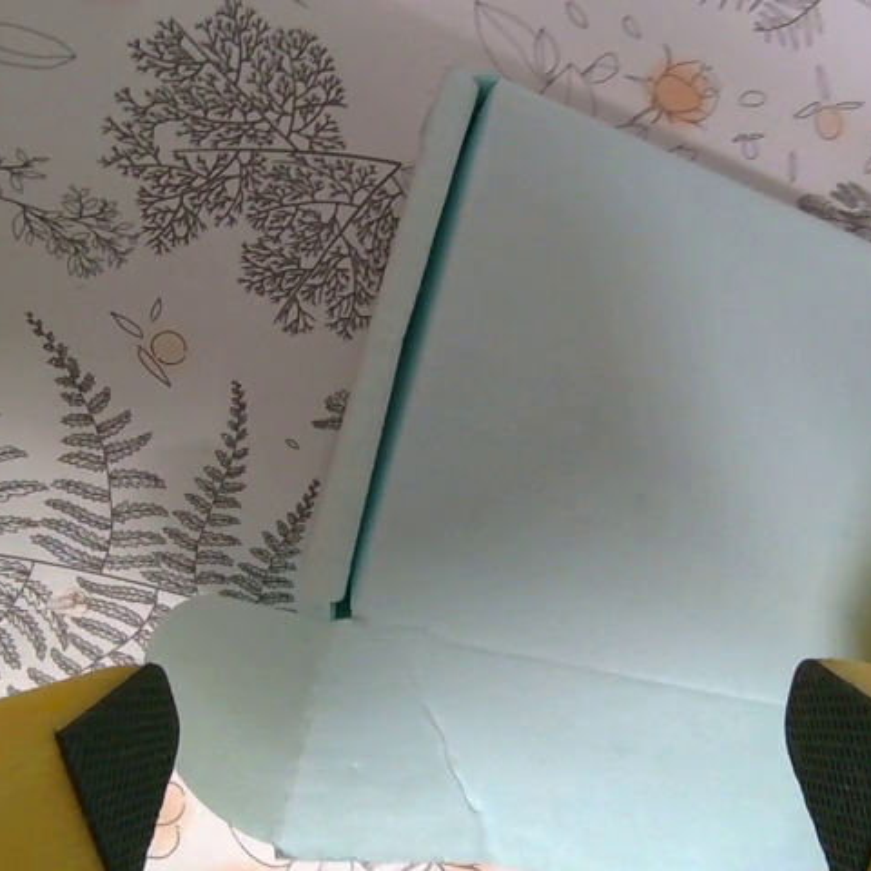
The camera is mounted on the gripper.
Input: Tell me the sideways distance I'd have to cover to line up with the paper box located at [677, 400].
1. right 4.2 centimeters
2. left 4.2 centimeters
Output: 1
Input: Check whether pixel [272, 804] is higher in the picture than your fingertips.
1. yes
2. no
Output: 2
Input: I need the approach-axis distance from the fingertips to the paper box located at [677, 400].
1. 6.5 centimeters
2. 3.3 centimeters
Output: 1
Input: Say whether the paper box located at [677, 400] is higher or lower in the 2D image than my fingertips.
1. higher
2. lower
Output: 1
